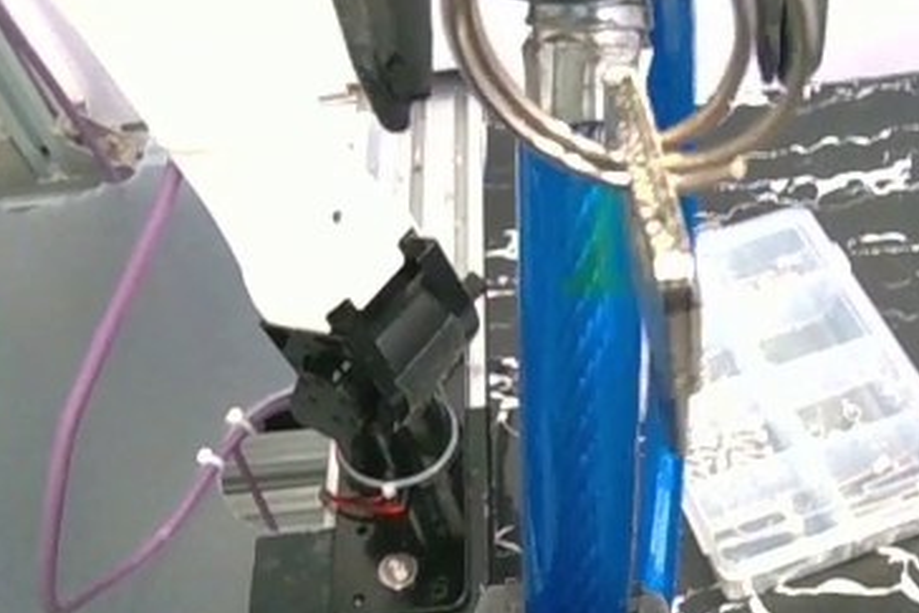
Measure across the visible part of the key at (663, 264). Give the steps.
Actual size ≈ 3.1 cm
Edges: (632, 69), (686, 407)
Size in the image = √((686 − 632)² + (407 − 69)²) = 342 px
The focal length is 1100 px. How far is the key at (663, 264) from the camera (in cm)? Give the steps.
Distance from the camera = focal length × actual size ÷ size in the image = 1100 × 3.1 ÷ 342 = 10.0 cm
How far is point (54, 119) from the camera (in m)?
0.732
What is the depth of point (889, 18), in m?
0.741
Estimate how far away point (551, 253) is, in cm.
9.9
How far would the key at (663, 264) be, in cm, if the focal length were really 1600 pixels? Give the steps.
Distance from the camera = focal length × actual size ÷ size in the image = 1600 × 3.1 ÷ 342 = 14.5 cm
